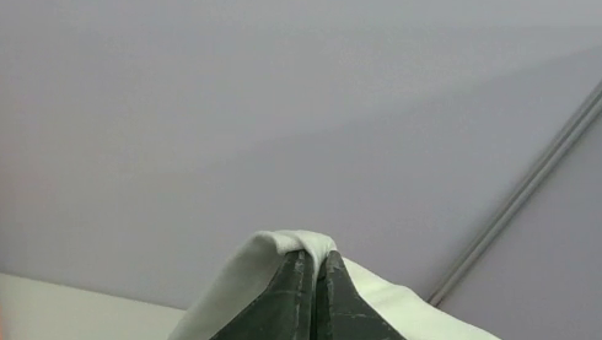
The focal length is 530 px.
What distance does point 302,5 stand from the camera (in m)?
0.800

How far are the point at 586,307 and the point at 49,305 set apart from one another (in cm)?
96.0

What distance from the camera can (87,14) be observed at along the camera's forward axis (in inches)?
28.47

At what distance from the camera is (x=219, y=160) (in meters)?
0.897

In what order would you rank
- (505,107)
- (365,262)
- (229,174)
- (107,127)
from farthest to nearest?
(365,262) → (505,107) → (229,174) → (107,127)

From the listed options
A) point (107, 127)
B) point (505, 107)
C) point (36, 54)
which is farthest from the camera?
point (505, 107)

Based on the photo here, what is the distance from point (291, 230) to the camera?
102.4 cm

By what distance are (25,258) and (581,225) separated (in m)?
1.028

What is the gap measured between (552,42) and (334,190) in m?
0.483

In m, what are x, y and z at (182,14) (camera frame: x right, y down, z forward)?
(-0.166, -0.219, 0.759)

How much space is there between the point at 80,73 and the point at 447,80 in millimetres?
603

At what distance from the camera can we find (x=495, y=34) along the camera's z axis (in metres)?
0.925

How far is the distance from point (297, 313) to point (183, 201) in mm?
849

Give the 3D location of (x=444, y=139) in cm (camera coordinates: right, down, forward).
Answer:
(27.5, -5.8, 101.6)

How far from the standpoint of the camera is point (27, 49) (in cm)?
72.6

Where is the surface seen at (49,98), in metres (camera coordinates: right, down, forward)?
(-0.358, -0.101, 0.767)

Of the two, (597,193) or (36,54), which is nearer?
(36,54)

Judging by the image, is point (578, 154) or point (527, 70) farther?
point (578, 154)

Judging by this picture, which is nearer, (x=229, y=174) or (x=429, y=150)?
(x=229, y=174)

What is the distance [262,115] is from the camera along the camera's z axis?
0.878 metres

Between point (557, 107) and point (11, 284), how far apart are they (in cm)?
105.7

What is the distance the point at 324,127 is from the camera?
92.3 cm

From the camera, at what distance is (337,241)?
3.527 feet
